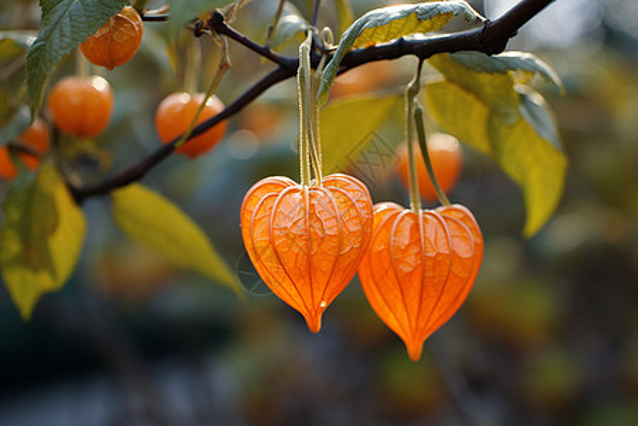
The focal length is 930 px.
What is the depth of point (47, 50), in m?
0.28
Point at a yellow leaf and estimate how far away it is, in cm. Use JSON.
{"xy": [504, 122], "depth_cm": 35.7}
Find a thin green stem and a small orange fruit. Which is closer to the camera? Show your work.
Thin green stem: pixel (410, 137), depth ≈ 32.9 cm
Small orange fruit: pixel (182, 118), depth ≈ 36.2 cm
Compare the depths: 32.9 < 36.2
Answer: thin green stem
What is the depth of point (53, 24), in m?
0.28
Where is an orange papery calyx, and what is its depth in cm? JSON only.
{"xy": [420, 269], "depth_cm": 31.7}
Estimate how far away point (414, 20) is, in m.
0.29
